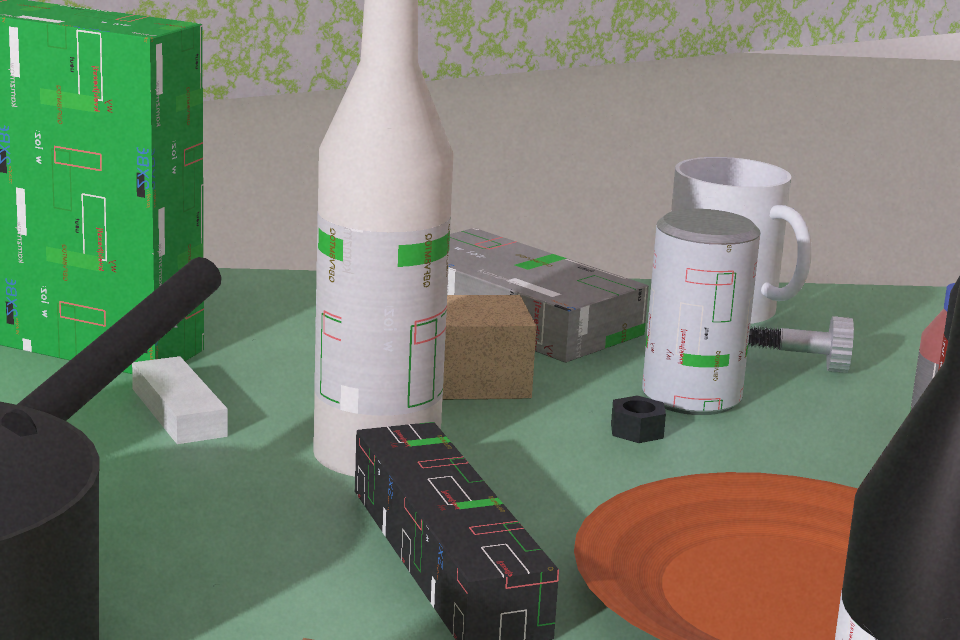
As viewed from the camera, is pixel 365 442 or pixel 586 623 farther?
pixel 365 442

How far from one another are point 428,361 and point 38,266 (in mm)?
304

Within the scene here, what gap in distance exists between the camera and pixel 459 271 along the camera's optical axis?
124.5 centimetres

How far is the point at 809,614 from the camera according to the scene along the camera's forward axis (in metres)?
0.87

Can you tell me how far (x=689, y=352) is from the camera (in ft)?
3.60

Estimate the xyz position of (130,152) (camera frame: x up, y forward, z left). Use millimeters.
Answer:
(105, 1080, 219)

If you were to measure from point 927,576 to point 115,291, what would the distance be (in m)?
0.69

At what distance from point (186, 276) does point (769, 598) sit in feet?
1.18

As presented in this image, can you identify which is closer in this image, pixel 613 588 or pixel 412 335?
pixel 613 588

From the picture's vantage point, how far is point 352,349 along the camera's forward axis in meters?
0.98

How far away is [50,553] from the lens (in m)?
0.73

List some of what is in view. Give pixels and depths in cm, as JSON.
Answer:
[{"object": "box", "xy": [488, 348], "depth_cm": 111.0}]

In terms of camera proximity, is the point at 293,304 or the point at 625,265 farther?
the point at 625,265

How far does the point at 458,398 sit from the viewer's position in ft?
3.67

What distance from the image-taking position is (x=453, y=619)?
0.84 meters

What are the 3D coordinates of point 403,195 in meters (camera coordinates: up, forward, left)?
(0.068, 0.946, 0.042)

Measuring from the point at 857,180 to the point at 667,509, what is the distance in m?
3.23

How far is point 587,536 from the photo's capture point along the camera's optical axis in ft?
2.96
